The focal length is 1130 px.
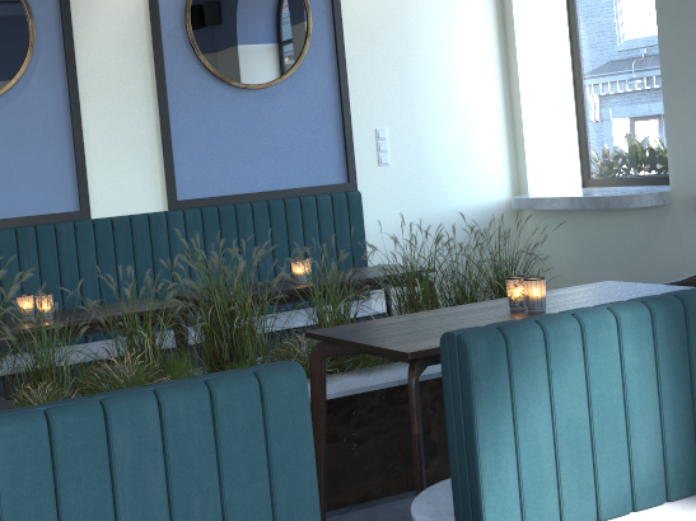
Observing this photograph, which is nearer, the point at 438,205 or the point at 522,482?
the point at 522,482

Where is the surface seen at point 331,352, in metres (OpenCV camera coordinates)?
(-0.06, 0.33, 4.08)

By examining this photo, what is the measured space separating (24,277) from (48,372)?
1.23ft

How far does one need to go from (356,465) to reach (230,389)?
7.55ft

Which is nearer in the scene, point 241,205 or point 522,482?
point 522,482

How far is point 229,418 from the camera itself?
2275 mm

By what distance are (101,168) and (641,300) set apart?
13.9 ft

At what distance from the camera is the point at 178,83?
6.68 metres

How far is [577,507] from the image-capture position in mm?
2723

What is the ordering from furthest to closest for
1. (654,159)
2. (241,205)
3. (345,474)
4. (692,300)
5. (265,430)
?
(654,159)
(241,205)
(345,474)
(692,300)
(265,430)

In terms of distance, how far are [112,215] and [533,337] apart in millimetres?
4286

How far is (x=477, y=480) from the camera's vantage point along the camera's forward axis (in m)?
2.59

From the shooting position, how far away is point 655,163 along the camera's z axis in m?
7.49

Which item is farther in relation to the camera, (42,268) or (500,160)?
(500,160)

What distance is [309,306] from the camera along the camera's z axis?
7107mm

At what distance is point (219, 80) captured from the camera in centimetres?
681

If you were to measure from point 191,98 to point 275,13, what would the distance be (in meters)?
0.79

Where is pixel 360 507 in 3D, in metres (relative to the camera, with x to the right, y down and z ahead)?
(0.05, 0.97, 4.49)

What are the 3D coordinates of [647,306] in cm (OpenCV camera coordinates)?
(73, 11, 284)

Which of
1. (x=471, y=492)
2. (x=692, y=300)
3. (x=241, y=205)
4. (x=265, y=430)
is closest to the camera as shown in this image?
(x=265, y=430)

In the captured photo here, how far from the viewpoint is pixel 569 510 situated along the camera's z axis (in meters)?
2.71

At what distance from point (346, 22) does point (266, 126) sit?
0.90 m

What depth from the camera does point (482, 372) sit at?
8.46 ft
